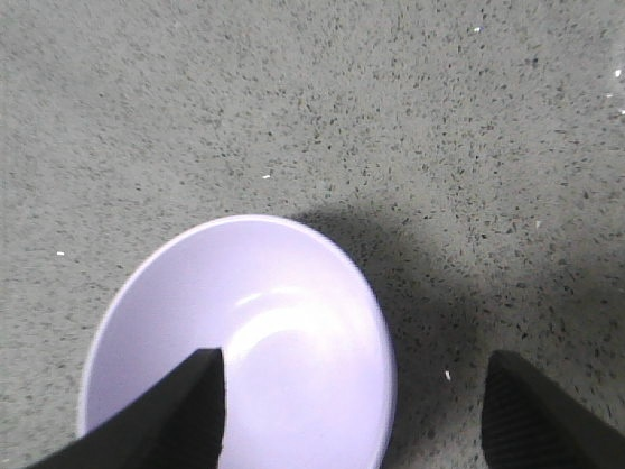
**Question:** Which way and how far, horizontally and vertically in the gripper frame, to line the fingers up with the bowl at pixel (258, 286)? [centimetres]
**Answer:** Left: 4.1 centimeters; down: 2.7 centimeters.

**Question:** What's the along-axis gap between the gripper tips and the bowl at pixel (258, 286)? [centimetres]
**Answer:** ~11.3 centimeters.

